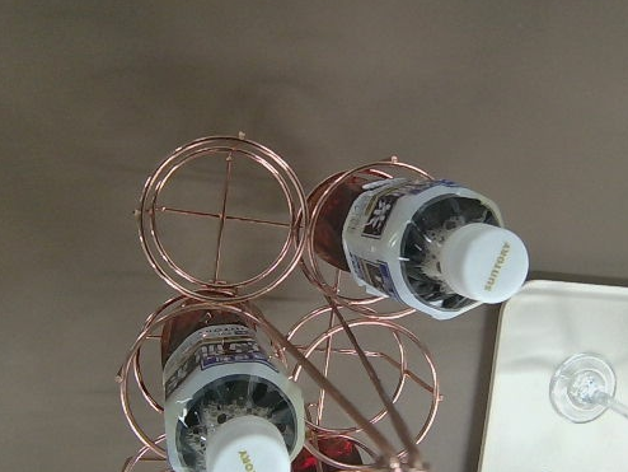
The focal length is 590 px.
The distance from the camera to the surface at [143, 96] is 45 cm.
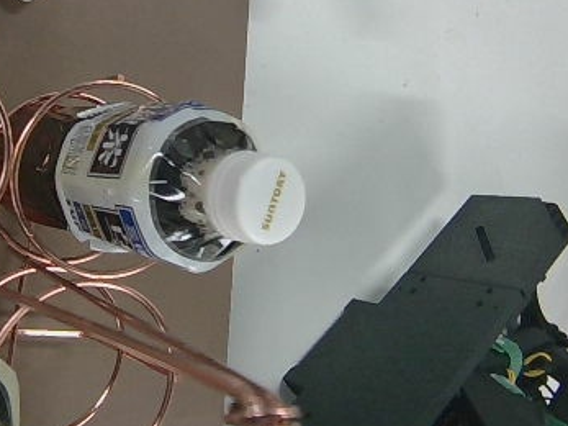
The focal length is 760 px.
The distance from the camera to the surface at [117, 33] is 44 cm.
